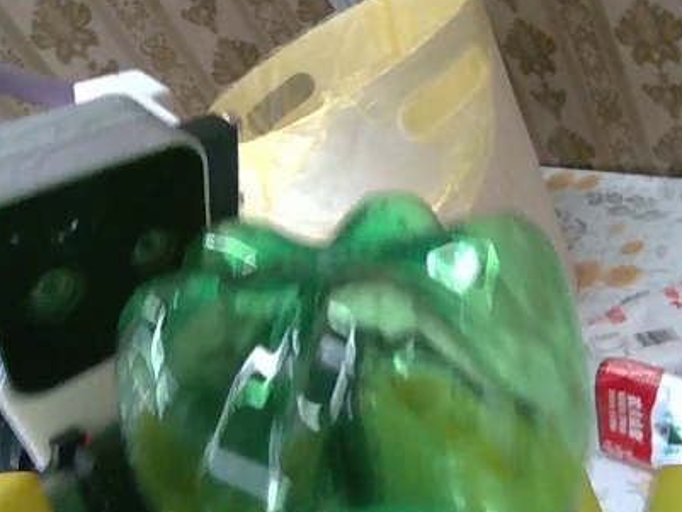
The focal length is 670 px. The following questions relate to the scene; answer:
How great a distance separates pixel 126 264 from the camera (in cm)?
12.0

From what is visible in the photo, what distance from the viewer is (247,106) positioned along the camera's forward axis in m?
0.642

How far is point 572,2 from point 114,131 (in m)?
0.633

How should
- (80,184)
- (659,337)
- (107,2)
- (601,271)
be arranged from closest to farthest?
(80,184)
(659,337)
(601,271)
(107,2)

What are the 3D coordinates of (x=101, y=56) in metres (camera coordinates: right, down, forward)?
(-0.256, -0.212, 0.704)

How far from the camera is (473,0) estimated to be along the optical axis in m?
0.468

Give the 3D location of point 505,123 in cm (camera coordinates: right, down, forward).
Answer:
(12.3, -9.9, 49.3)

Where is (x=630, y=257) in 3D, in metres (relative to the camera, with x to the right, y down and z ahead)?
(0.273, 0.001, 0.625)

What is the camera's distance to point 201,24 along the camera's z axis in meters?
0.758

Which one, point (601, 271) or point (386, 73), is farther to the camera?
point (601, 271)

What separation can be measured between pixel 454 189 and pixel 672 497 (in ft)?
1.211

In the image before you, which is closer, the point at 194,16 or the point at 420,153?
the point at 420,153

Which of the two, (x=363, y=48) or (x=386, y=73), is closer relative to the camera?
(x=386, y=73)

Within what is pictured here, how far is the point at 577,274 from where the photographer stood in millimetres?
644

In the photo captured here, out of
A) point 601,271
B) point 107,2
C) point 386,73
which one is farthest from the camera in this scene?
point 107,2

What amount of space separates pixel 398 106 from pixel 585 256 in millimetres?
320

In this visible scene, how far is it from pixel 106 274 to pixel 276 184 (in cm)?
34.7

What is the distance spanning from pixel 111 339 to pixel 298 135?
326 mm

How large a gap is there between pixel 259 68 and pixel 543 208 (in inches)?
11.97

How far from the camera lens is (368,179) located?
1.462 feet

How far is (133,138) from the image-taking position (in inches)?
4.38

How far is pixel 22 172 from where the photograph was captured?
10.2 cm

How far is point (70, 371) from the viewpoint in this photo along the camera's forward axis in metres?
0.126
